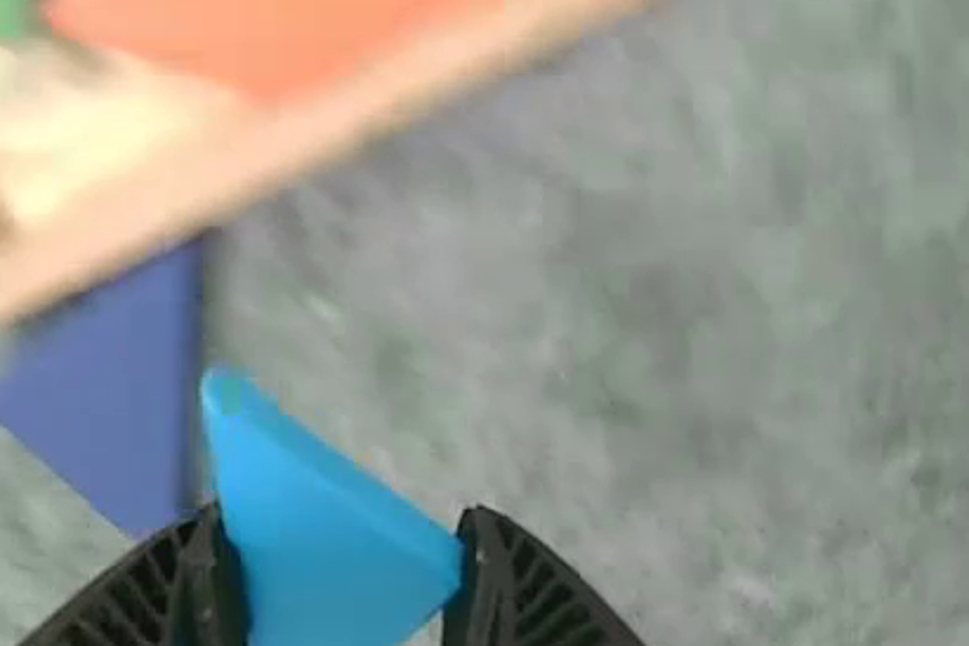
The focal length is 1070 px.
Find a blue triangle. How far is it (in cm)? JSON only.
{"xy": [350, 567], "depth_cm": 11.8}
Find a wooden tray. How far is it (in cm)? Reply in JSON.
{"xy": [5, 260], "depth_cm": 17.2}
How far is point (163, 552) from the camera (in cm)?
11.8
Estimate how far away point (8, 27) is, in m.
0.154
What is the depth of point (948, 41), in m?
0.163
